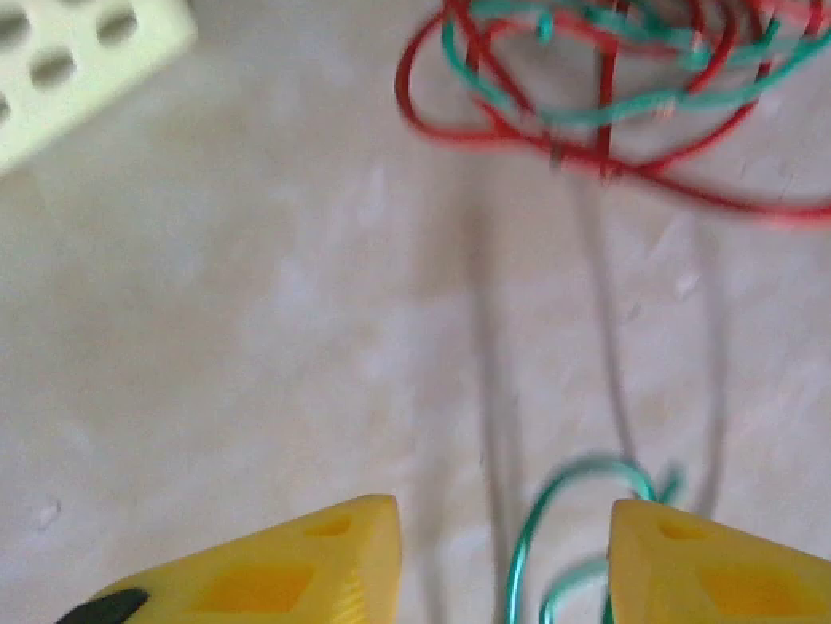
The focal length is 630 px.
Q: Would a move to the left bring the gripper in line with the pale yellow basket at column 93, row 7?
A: yep
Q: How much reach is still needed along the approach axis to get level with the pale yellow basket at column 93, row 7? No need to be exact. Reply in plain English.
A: Along the gripper's pointing direction, the pale yellow basket at column 93, row 7 lies ahead of the fingertips by 6 cm.
